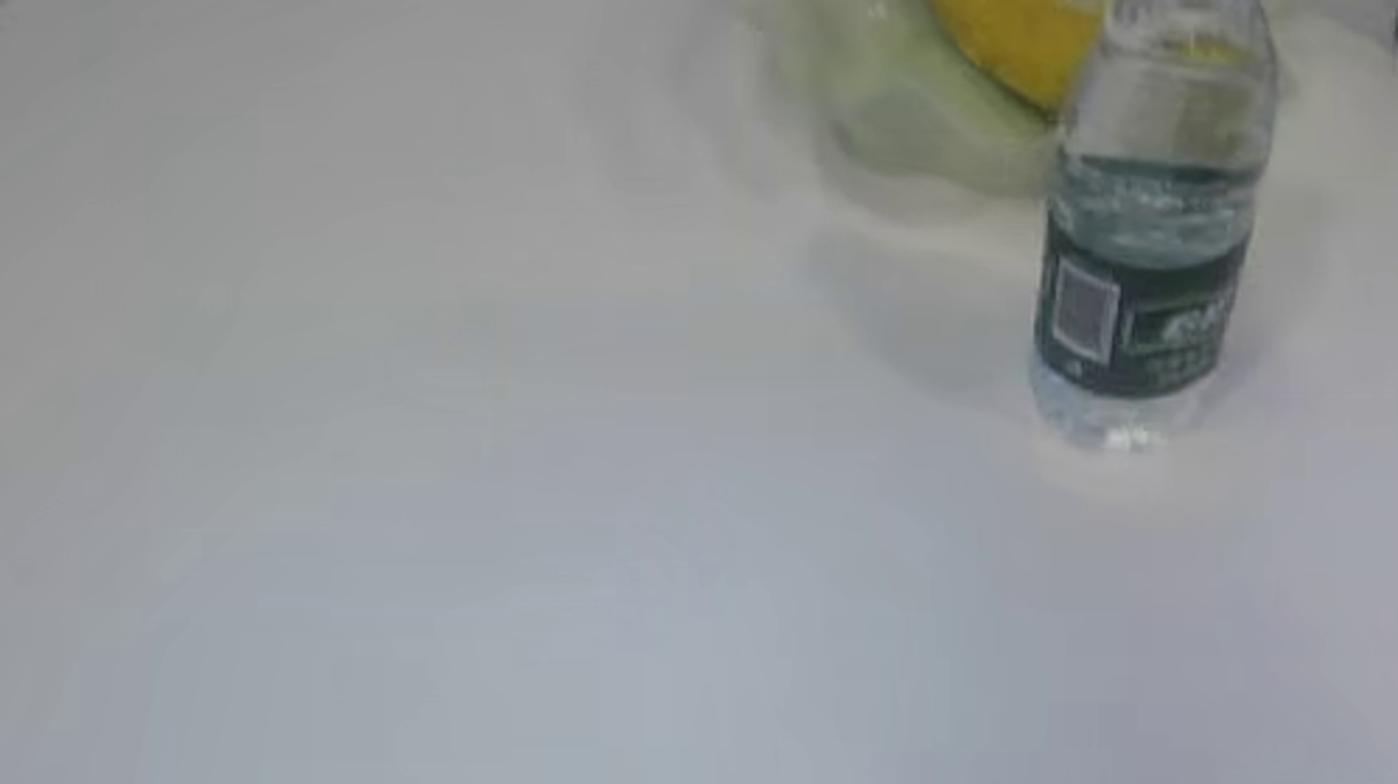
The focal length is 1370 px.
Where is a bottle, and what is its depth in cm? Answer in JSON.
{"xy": [1178, 93], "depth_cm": 35.2}
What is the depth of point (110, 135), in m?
0.557
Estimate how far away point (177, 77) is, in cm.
58.2
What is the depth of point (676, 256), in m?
0.513
